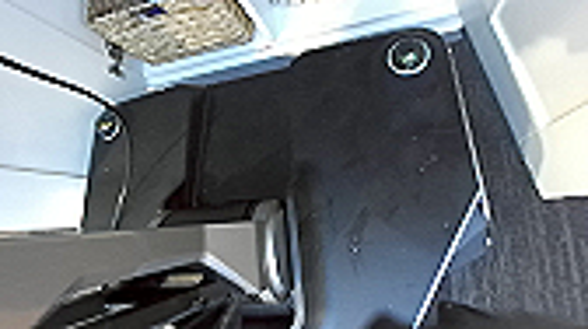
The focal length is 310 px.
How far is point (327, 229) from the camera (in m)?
0.410
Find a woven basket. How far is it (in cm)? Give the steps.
Location: (166, 29)
Edge pixels: (96, 31), (253, 31)
Size in pixels = 253 - 96 = 157 px
True size ≈ 34.3 cm
Depth = focal length × true size / size in pixels = 310 × 34.3 / 157 = 67.7 cm
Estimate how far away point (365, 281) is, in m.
0.380
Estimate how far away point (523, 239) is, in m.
0.575
